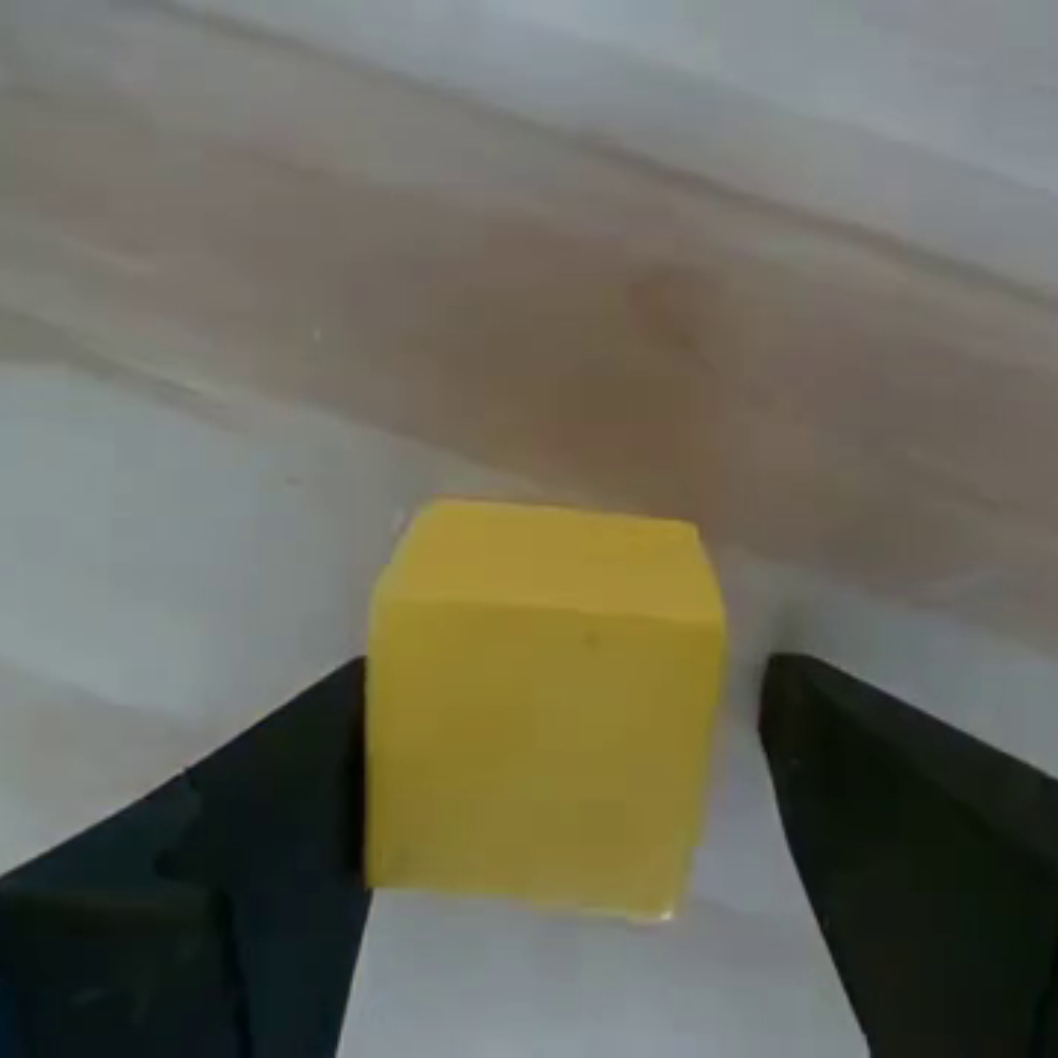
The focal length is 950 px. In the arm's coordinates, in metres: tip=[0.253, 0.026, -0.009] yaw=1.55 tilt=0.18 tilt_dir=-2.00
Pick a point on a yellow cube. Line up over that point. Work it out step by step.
Yellow cube: at (548, 627)
Spot straight below the gripper: (593, 694)
Gap right in the picture ≈ -0.002 m
Gap up in the picture ≈ 0.019 m
Picture right, in the arm's axes = (cos(yaw), sin(yaw)) = (cos(1.55), sin(1.55)) = (0.021, 1.000)
Picture up, in the arm's axes = (-sin(yaw), cos(yaw)) = (-1.000, 0.021)
Move = gap right * picture right + gap up * picture up = -0.002 * (0.021, 1.000) + 0.019 * (-1.000, 0.021) = (-0.019, -0.002) m
Goal = tip + move = (0.253, 0.026) + (-0.019, -0.002) = (0.234, 0.024) m
Distance to move = sqrt((-0.019)^2 + (-0.002)^2) = 0.019 m
Lined up before the move (within 0.02 m)? 0.019 < 0.02, so yes
